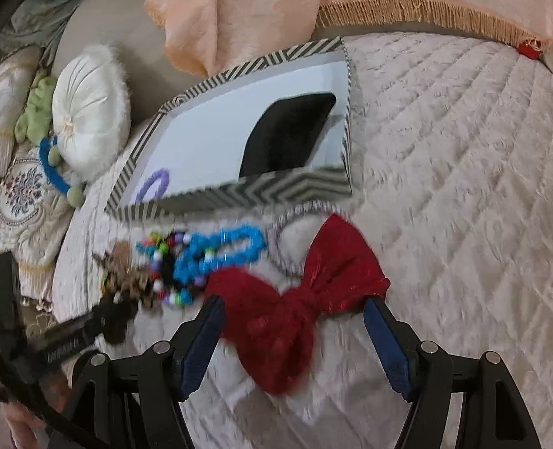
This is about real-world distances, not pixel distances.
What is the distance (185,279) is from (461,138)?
0.243 meters

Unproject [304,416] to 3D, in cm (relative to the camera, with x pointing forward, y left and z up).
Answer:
(10.4, -1.4, -11.0)

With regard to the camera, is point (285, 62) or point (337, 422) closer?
point (337, 422)

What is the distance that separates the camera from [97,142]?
1.424ft

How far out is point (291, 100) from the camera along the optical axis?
18.9 centimetres

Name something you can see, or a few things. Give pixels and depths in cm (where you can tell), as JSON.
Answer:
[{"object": "quilted cover", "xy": [463, 195], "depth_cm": 12.2}, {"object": "red bow", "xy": [289, 310], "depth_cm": 12.0}, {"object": "sparkly silver band", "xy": [289, 215]}]

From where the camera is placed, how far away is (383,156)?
0.164m

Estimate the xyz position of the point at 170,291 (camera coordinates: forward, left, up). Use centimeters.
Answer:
(18.7, 9.3, -5.7)

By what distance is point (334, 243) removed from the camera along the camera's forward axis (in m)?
0.127

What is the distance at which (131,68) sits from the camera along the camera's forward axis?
432mm

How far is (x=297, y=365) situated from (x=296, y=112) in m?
0.176

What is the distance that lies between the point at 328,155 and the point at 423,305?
13.2cm

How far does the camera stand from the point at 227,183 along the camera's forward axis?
0.165 meters

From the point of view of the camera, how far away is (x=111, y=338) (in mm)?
187

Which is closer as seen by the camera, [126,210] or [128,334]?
[128,334]

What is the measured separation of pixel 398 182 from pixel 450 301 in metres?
0.088

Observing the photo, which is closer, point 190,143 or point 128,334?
point 128,334

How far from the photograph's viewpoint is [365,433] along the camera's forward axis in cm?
8.5
